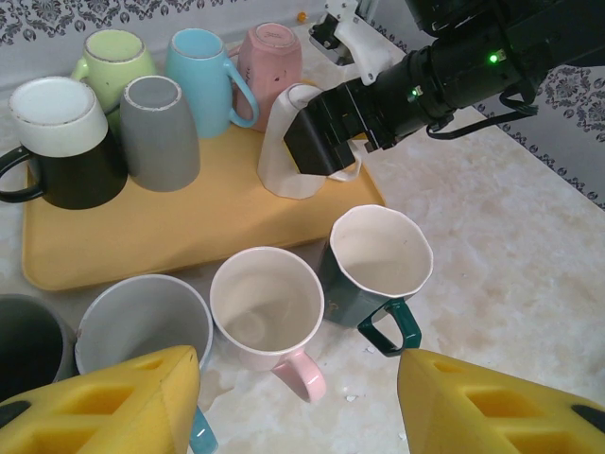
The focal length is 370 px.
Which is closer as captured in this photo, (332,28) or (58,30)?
(332,28)

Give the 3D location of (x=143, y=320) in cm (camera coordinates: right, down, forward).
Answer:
(-11.6, 6.8, 28.0)

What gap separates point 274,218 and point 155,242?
0.424 feet

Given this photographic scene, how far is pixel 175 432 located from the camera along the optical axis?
0.078m

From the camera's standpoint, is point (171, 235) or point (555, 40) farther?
point (171, 235)

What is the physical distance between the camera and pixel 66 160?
0.332 meters

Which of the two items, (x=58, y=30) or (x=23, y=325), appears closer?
(x=23, y=325)

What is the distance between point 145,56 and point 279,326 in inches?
11.93

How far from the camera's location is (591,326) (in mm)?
422

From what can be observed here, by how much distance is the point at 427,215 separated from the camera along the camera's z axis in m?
0.470

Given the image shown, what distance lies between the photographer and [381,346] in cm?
30.5

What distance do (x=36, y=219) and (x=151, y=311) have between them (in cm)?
18.9

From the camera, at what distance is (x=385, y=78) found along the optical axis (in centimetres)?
29.7

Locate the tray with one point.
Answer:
(142,231)

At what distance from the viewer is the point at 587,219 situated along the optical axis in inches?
20.49

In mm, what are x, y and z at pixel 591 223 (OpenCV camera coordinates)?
(415, -9, 517)

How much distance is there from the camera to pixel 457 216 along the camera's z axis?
47.8 cm

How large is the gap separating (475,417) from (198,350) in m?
0.225
